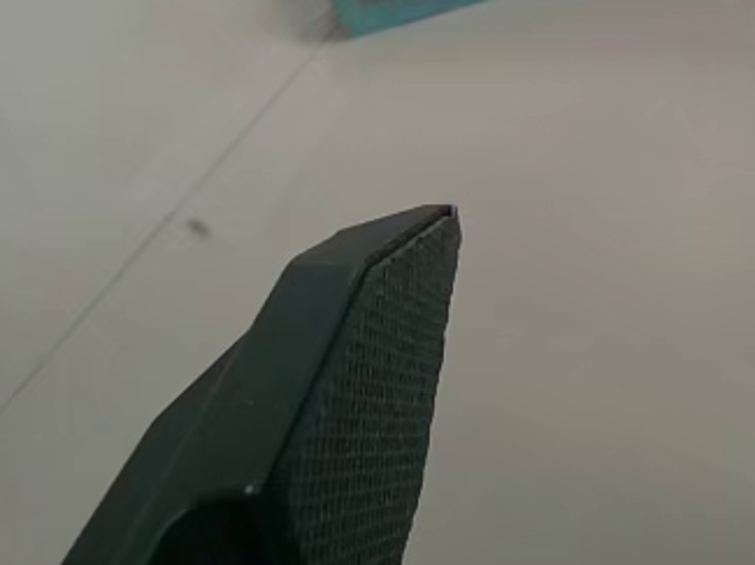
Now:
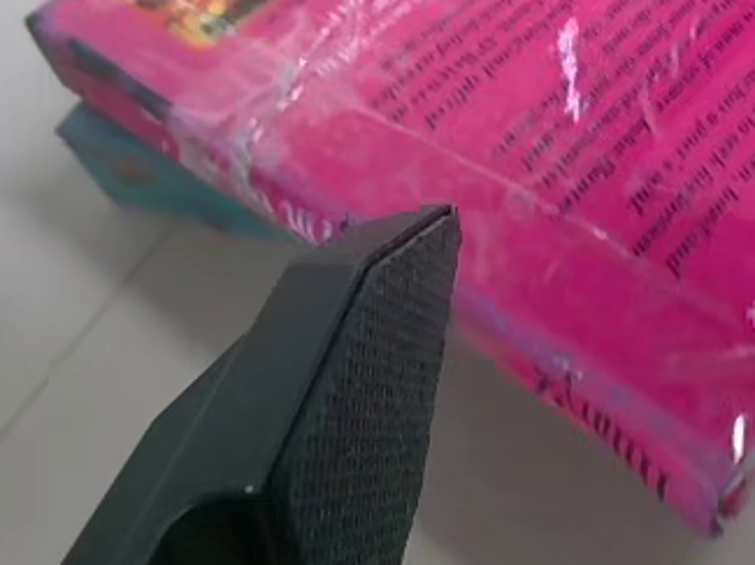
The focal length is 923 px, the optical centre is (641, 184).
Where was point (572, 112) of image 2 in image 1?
moved
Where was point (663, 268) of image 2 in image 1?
moved
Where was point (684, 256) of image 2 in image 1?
moved
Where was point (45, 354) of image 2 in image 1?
[35, 349]
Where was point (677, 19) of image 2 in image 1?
moved
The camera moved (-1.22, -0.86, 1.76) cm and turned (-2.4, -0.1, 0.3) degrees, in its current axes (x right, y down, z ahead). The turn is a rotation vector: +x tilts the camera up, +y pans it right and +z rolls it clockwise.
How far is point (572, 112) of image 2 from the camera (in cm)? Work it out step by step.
Match in image 1: it moved, so can't triangulate
Depth by eye ≈ 20.6 cm
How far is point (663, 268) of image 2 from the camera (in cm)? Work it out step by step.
Match in image 1: it moved, so can't triangulate
Depth by eye ≈ 17.7 cm
